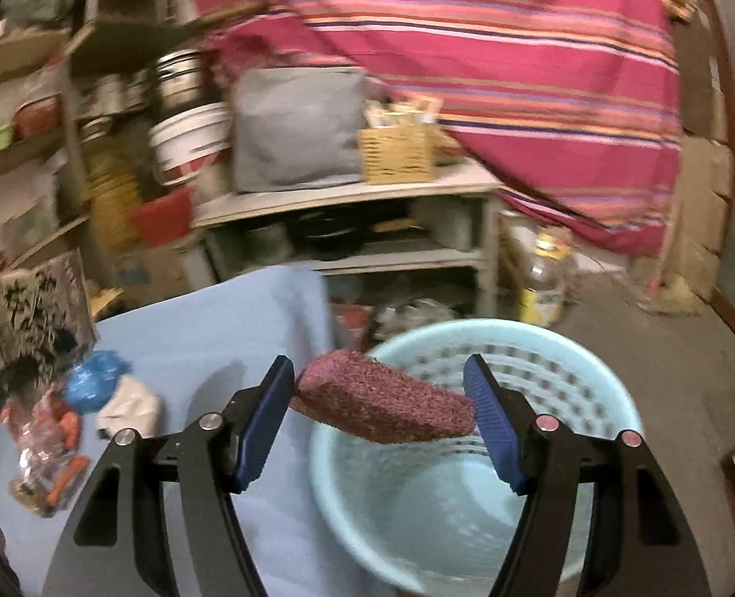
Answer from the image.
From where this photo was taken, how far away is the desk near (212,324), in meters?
Approx. 0.406 meters

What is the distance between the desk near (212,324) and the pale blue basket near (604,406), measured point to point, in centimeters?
Approx. 47.1 centimeters

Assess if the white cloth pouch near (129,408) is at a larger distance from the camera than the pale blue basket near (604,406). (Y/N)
Y

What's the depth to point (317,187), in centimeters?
Approx. 75.5 centimeters

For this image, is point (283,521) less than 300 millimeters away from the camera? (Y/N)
Y

